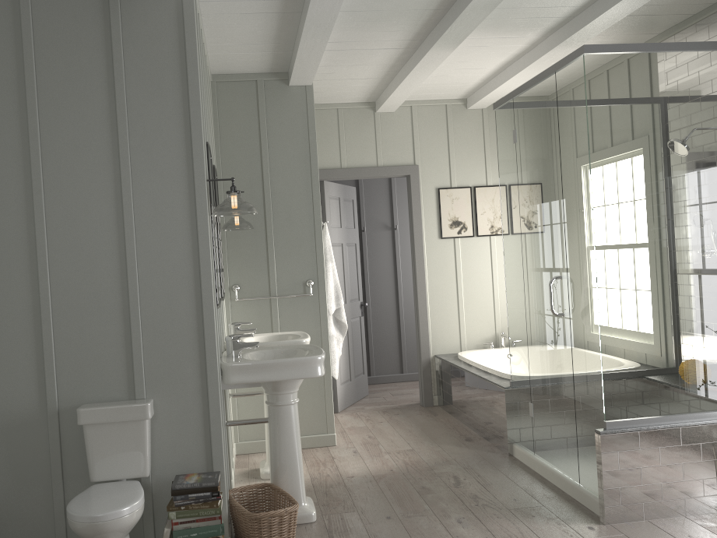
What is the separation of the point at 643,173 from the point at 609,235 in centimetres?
36

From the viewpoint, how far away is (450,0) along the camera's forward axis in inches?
152

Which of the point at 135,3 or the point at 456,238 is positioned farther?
the point at 456,238

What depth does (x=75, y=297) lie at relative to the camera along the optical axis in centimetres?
314

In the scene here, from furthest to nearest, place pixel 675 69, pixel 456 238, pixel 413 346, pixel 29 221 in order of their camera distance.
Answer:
pixel 413 346 → pixel 456 238 → pixel 675 69 → pixel 29 221

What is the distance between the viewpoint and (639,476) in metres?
3.47

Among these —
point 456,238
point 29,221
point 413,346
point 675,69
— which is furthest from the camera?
point 413,346

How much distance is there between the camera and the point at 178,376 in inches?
127

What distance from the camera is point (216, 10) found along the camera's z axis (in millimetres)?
3722

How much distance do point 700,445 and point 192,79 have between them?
3.07 metres

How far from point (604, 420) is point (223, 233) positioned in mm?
2850

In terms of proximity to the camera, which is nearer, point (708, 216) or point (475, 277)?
point (708, 216)

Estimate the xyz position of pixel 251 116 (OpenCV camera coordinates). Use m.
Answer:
(-0.79, -1.12, 5.02)

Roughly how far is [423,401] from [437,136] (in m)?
2.41

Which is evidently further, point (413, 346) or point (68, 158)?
point (413, 346)

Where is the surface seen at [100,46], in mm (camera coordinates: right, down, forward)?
(-1203, -1041, 3159)

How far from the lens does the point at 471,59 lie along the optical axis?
200 inches

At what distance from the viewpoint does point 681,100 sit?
354 cm

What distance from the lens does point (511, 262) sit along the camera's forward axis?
4.53 m

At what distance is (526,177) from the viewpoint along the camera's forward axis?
4216 millimetres

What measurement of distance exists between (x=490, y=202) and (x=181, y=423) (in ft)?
13.1

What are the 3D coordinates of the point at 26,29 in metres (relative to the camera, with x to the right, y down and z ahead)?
(-1.53, -1.10, 3.09)

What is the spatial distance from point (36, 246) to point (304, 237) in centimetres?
226
